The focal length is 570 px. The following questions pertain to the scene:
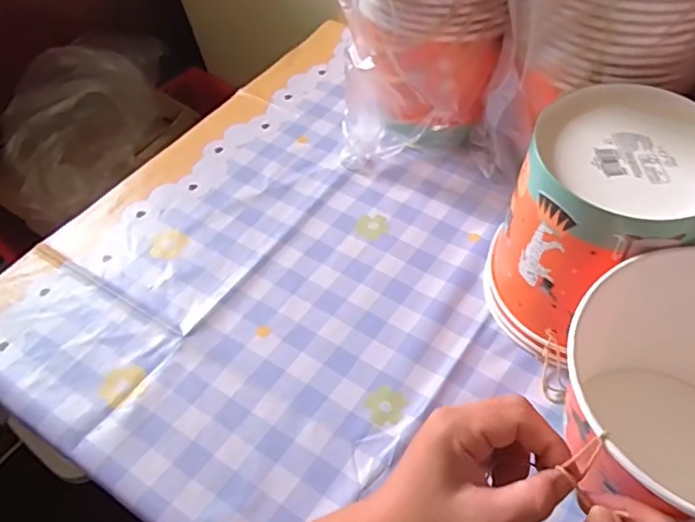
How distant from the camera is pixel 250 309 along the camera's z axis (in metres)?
0.504

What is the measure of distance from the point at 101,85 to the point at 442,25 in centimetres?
60.8

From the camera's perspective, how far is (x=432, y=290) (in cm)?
49.4

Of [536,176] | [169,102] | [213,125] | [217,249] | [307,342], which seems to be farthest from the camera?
[169,102]

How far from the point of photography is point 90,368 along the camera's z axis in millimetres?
480

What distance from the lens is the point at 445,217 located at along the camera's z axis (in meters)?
0.550

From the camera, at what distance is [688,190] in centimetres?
33.7

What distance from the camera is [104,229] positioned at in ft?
1.905

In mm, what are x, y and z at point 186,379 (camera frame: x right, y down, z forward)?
(-126, 96, 466)

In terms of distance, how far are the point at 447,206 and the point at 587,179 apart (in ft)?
0.716

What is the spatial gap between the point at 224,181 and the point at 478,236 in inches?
10.62

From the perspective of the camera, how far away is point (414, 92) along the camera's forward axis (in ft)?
1.785

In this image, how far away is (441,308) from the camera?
481 mm

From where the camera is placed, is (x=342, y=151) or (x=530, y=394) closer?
(x=530, y=394)

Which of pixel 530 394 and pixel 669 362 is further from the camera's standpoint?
pixel 530 394

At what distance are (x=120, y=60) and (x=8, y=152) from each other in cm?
21.5

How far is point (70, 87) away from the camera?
87.6 cm

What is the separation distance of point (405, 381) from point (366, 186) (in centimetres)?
22.5

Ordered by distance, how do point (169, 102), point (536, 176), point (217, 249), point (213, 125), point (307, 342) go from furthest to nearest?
1. point (169, 102)
2. point (213, 125)
3. point (217, 249)
4. point (307, 342)
5. point (536, 176)

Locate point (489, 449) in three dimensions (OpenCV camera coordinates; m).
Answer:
(0.075, 0.099, 0.285)

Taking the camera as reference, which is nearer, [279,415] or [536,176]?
[536,176]

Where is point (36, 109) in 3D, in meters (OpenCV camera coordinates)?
(-0.424, -0.207, 0.858)

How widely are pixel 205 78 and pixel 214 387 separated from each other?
33.79 inches
